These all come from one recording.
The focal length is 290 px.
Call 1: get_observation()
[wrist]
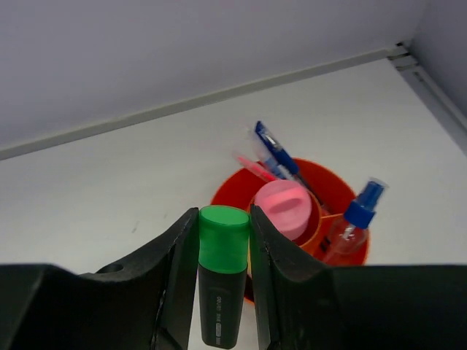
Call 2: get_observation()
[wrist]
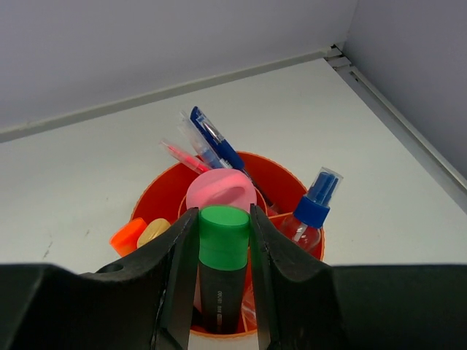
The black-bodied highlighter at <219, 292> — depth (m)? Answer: 0.157 metres
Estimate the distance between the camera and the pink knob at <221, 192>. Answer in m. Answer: 0.165 metres
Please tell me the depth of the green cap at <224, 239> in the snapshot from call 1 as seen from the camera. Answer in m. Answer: 0.139 metres
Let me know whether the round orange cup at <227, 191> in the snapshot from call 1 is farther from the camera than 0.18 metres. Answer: yes
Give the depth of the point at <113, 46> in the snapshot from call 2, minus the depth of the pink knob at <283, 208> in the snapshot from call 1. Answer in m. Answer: 0.198 metres
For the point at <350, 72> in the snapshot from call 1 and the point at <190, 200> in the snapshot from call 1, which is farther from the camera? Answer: the point at <350, 72> in the snapshot from call 1
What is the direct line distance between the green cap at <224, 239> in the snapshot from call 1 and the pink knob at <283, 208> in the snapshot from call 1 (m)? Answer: 0.077 metres
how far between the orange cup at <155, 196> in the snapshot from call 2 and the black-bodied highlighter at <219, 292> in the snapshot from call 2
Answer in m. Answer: 0.115 metres
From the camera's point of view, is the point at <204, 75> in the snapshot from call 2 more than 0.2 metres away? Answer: yes
